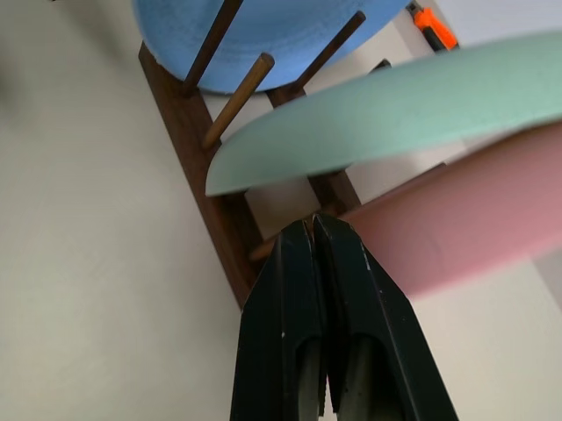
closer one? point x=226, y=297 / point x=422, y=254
point x=422, y=254
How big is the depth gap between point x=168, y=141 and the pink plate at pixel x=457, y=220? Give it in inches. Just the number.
4.9
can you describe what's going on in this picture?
a dark wooden dish rack with pegs sits on a pale surface, with blue, mint green and pink dishes in or around it. the black fingers of a gripper reach in from the bottom, close to the pink dish. part of something orange and black shows near the top right.
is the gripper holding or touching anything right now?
it doesn't look like it's holding anything, though its fingertips are right by the rack and the pink dish, so i can't tell if they're touching.
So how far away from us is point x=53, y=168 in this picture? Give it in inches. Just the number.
7.2
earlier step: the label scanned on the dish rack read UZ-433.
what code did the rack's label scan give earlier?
the scanned label read UZ-433.
